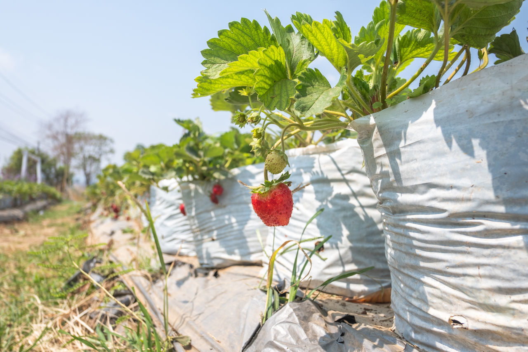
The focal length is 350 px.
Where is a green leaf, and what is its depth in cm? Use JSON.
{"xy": [234, 45], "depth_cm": 30.2}
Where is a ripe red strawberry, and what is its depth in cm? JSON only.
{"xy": [273, 202], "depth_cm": 29.9}
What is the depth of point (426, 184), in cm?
26.5
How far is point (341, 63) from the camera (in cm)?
28.3
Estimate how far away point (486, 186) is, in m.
0.241
